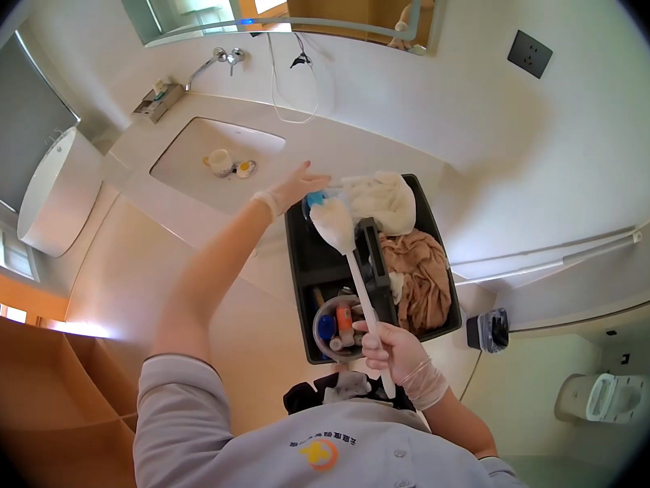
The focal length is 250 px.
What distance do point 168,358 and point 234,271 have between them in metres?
0.17

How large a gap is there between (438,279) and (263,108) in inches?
39.38

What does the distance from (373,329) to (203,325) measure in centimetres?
25.5

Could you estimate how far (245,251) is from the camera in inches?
14.19

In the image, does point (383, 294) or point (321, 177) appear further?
point (383, 294)

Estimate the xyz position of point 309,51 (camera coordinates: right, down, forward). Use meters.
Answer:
(-0.040, -0.540, 0.549)

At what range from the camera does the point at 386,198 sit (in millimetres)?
513

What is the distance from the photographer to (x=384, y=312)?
19.39 inches

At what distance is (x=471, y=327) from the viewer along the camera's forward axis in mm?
1311

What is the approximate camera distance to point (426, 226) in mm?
541

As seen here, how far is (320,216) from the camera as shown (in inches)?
18.03

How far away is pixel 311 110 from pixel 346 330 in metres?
0.69

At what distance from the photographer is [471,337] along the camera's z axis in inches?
51.02

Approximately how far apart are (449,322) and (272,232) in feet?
1.59

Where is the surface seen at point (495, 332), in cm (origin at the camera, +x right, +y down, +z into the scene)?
(106.9, 56.1, 122.5)

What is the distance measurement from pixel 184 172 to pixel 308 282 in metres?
0.70

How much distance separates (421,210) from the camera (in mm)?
550

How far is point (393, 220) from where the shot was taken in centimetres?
51.2

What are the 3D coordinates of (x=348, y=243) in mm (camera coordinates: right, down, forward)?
(44, -1, 462)
